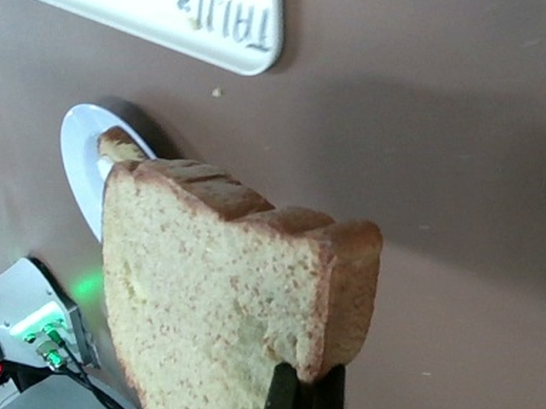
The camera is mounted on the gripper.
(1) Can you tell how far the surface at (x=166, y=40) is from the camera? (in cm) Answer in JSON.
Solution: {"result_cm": 46.2}
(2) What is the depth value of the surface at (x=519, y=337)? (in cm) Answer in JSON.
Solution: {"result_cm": 34.0}
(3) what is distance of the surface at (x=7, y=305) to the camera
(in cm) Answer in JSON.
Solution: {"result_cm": 97.6}
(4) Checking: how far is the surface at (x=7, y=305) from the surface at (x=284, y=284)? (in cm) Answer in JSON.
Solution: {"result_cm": 94.0}
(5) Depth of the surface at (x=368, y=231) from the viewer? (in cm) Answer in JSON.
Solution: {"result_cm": 15.6}
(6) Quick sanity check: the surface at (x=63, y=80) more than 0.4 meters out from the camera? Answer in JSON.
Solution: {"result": true}
